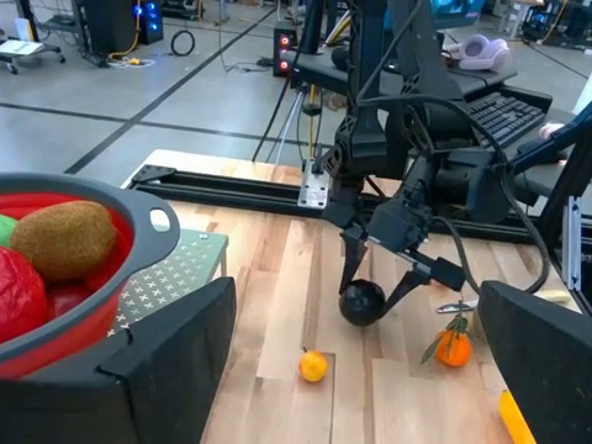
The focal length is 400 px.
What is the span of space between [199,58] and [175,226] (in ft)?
15.46

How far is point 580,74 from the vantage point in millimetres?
4259

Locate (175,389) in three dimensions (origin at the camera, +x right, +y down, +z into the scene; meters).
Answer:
(-0.022, 0.031, 0.074)

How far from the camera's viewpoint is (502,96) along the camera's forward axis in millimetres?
1091

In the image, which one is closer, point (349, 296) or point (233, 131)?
point (349, 296)

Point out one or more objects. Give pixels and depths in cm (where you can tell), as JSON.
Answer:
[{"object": "dark plum", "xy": [359, 302], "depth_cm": 48.8}, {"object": "bowl", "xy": [110, 267]}]

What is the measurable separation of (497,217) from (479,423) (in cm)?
22.2

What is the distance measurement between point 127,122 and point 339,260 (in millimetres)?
2864

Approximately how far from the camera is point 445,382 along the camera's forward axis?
449 mm

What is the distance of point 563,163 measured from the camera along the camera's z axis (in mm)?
794

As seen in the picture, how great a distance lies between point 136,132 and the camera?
114.87 inches

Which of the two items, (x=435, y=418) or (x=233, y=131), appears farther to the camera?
(x=233, y=131)

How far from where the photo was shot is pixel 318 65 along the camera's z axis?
102.1 cm

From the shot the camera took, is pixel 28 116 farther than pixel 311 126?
Yes

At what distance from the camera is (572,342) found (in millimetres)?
69

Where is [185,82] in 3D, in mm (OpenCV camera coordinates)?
(-1034, -1321, 3846)

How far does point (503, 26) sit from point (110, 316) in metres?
5.93

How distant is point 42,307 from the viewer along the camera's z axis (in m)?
0.25
